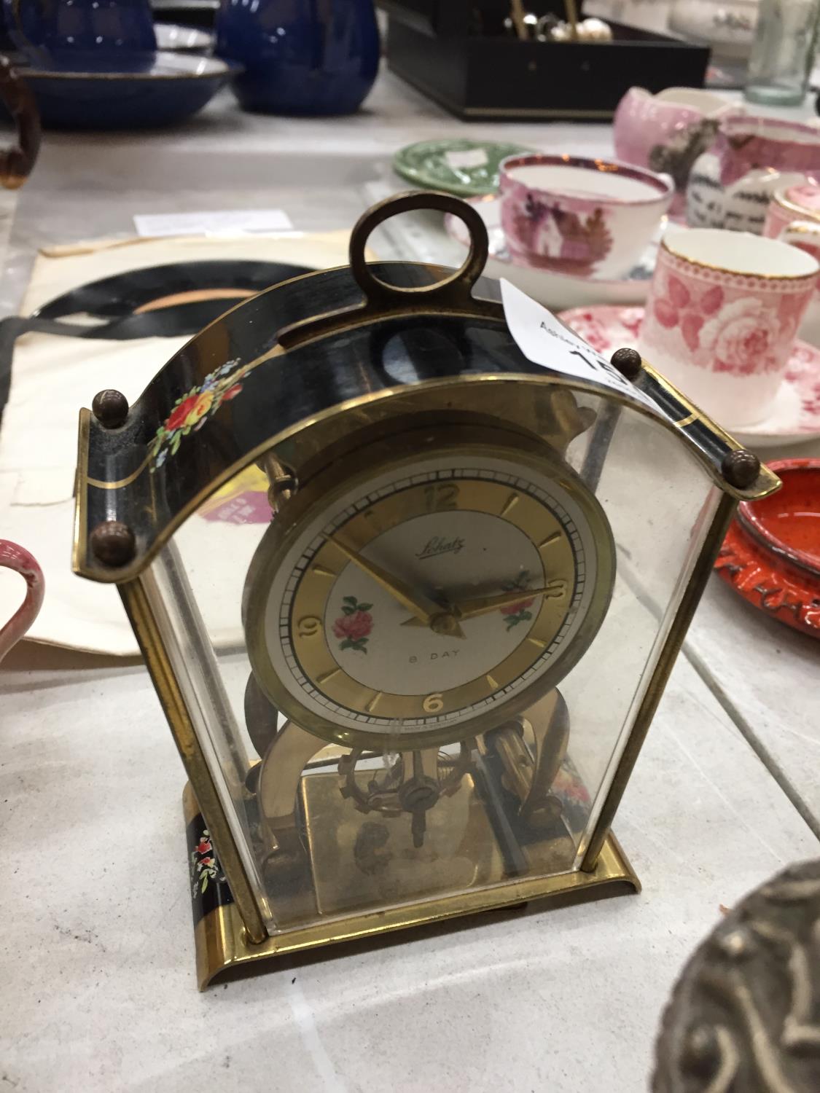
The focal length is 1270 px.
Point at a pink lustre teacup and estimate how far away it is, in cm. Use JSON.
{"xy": [581, 212], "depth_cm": 62.0}
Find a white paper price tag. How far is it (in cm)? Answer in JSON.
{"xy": [213, 222], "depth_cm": 76.2}
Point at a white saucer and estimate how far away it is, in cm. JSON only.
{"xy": [547, 279], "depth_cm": 62.6}
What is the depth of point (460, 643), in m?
0.39
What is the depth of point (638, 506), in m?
0.39
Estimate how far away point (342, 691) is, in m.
0.38
